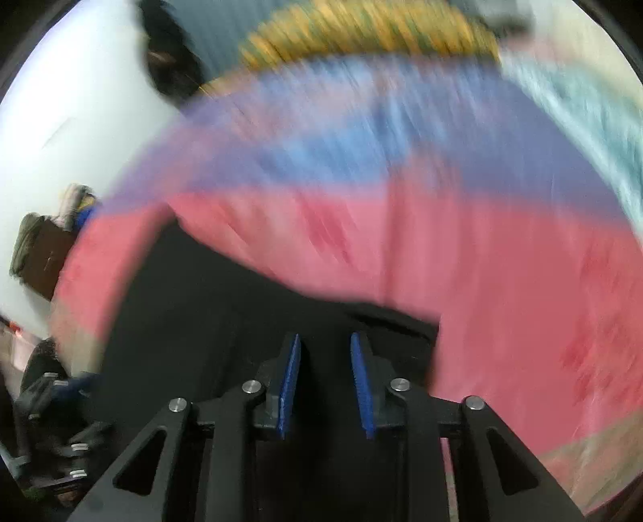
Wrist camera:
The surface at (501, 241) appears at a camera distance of 19.6 cm.
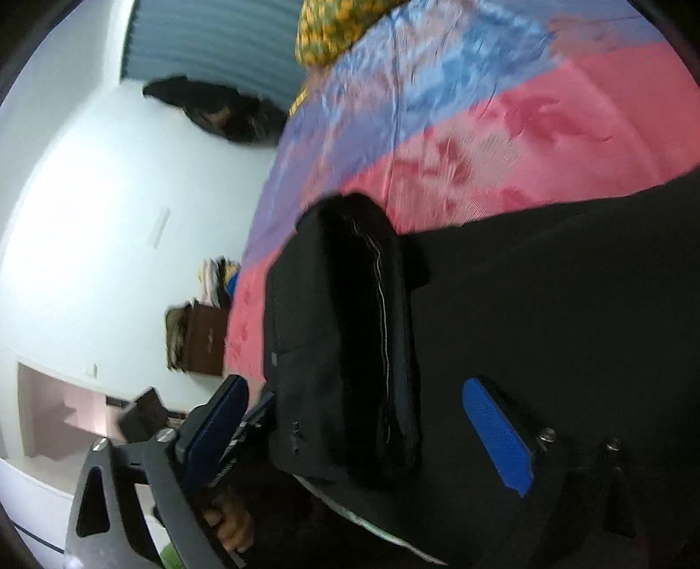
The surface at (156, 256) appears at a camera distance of 163.4 cm.
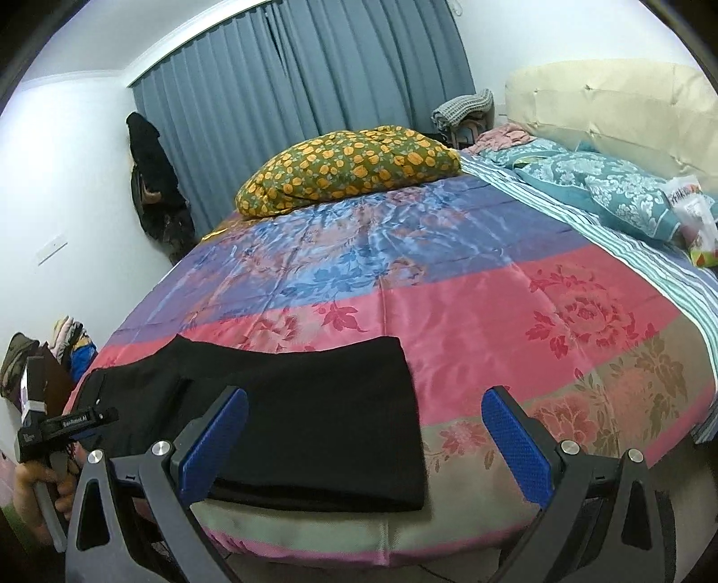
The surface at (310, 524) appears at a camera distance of 17.4 cm.
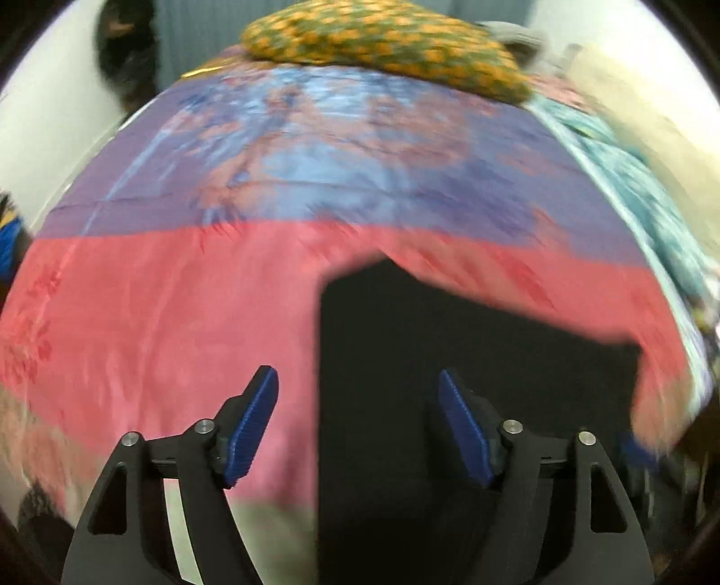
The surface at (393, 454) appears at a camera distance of 15.7 cm.
